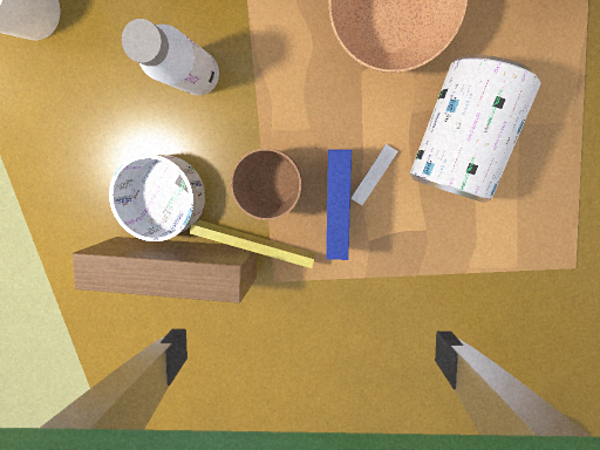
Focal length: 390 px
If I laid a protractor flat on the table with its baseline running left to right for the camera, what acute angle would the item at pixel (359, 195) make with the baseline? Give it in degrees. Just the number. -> 58
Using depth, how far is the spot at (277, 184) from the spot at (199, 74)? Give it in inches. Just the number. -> 5
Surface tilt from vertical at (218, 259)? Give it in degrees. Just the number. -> 2
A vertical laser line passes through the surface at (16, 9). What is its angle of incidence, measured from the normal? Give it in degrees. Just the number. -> 85
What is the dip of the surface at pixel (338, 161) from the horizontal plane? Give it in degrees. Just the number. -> 0
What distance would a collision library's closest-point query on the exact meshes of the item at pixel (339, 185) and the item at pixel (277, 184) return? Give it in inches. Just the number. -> 1
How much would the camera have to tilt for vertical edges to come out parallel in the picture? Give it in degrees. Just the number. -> 78
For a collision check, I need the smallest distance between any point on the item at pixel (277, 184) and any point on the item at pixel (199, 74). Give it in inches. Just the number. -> 3
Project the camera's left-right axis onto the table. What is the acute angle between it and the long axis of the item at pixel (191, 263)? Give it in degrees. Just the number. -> 3
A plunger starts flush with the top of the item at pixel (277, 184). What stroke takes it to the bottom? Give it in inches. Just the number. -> 2
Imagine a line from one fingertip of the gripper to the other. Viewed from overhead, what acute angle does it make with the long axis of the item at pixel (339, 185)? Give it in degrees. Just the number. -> 89
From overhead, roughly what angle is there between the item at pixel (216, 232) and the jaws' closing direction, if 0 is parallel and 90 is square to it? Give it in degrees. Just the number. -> 15
